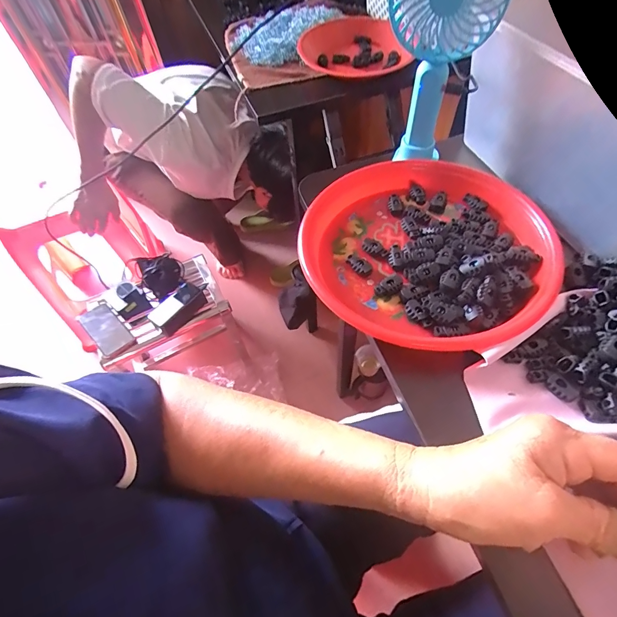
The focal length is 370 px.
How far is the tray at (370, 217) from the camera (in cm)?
36.4
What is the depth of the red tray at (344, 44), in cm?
63.6
